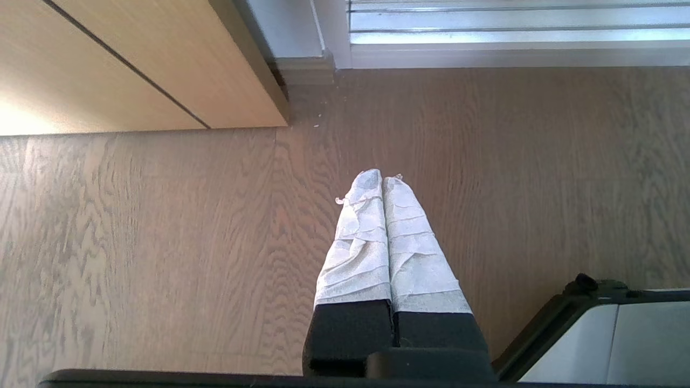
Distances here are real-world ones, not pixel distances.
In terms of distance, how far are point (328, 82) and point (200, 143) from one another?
11.03 inches

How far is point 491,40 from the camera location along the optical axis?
62.6 centimetres

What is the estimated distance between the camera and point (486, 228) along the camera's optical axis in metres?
0.637

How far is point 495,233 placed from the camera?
0.634m

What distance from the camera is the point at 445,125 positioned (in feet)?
2.217

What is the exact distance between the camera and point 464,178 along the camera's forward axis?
2.150 ft

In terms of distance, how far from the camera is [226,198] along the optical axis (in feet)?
2.208

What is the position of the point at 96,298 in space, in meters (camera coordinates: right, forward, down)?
(-0.470, 0.660, 0.189)

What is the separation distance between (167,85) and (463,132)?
0.513m

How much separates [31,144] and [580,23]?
3.551 feet

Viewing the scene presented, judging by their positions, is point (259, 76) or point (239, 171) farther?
point (239, 171)

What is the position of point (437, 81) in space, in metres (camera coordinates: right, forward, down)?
(0.181, 0.693, -0.230)

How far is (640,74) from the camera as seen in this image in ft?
2.190

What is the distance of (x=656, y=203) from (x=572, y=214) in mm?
148

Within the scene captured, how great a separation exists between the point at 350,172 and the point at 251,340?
353mm

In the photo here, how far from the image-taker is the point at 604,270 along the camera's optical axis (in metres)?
0.612

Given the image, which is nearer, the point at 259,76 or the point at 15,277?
the point at 259,76

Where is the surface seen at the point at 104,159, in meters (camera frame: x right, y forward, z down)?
(-0.482, 0.701, -0.078)

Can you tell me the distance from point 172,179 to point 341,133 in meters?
0.341

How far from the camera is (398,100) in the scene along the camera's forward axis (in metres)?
0.691
